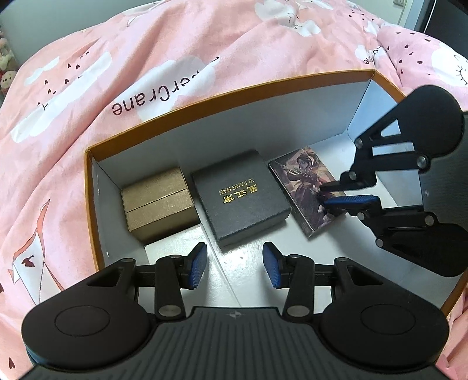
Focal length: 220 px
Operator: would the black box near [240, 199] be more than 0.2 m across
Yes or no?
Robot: No
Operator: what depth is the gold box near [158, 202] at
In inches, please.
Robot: Looks like 6.9 in.
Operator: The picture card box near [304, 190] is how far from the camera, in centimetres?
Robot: About 20.0 cm.
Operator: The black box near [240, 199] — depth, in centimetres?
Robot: 18.5 cm or so.
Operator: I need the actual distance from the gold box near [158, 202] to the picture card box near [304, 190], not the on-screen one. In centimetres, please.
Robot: Roughly 13.3 cm.
